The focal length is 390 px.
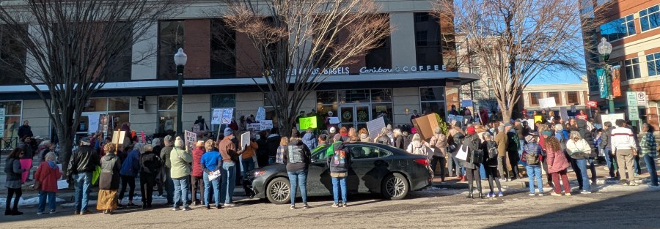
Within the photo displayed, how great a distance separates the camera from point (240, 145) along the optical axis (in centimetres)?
1326

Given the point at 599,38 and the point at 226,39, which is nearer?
the point at 226,39

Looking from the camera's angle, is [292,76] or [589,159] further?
[292,76]

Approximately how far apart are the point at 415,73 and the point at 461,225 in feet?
49.4

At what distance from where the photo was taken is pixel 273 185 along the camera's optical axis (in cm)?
938

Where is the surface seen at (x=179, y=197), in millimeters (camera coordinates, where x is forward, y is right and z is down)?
(9141, -3514, 1950)

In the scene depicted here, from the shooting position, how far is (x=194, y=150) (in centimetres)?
946

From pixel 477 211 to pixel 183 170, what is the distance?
6460 mm

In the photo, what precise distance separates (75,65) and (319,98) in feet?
40.2

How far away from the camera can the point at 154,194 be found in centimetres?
1166

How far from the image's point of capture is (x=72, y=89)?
12531 millimetres

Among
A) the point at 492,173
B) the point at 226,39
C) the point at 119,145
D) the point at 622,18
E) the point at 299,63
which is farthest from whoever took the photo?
the point at 622,18

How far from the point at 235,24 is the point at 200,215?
343 inches

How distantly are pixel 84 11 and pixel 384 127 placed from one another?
10.4 metres

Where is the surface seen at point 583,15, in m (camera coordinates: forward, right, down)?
(17.73, 11.46, -4.48)

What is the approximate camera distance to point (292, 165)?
8.59 m

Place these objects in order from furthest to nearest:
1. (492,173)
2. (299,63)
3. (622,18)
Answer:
1. (622,18)
2. (299,63)
3. (492,173)

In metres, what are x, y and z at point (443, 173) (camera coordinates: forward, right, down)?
(12.19, 3.52, 1.82)

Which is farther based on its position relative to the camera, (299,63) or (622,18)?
(622,18)

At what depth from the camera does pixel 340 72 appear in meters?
21.2

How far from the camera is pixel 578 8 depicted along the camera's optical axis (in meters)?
17.1

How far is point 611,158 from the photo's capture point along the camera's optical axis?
1179 centimetres

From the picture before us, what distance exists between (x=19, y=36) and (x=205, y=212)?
874 cm
